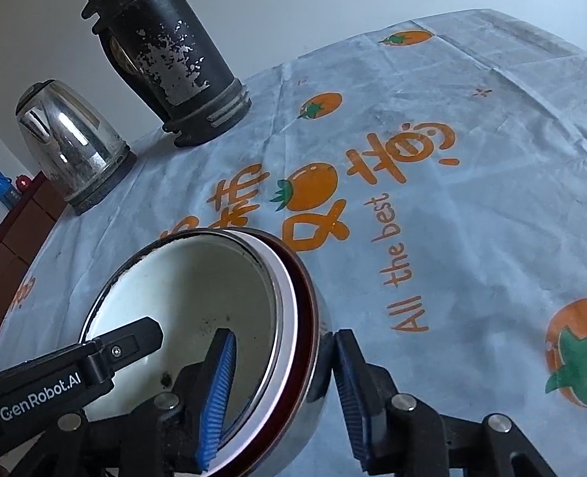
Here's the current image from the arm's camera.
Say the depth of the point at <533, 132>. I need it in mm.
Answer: ~198 millimetres
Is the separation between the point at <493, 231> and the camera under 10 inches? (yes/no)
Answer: yes
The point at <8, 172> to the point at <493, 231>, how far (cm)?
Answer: ~298.8 centimetres
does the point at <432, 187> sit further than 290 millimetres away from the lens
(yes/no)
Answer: no
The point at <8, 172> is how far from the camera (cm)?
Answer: ~187.4 centimetres
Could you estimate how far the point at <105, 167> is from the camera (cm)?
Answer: ~49.7 centimetres
